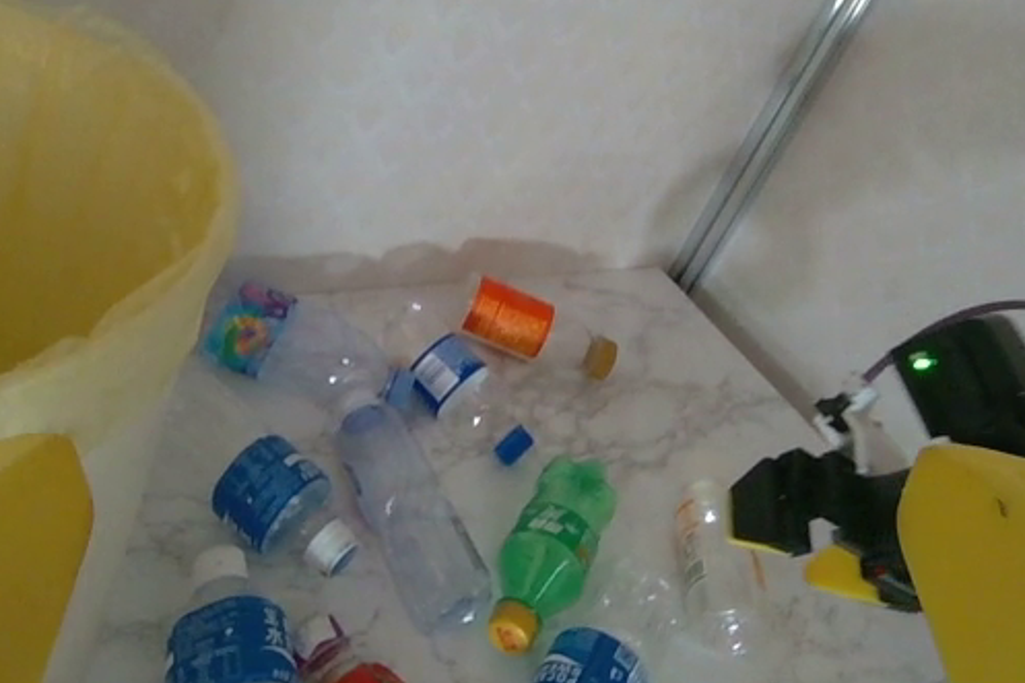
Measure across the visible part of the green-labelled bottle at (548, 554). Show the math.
Real size ≈ 5.7 cm
Opposite edges: (508, 538), (588, 571)
Size in the image = √((588 - 508)² + (571 - 538)²) = 87 px
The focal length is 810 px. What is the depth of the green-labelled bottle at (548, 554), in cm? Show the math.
Depth = focal length · real size / size in the image = 810 · 5.7 / 87 = 53.1 cm
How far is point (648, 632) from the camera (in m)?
0.576
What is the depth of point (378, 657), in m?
0.493
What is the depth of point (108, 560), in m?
0.383
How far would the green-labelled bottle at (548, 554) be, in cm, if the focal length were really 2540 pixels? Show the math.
Depth = focal length · real size / size in the image = 2540 · 5.7 / 87 = 166.4 cm
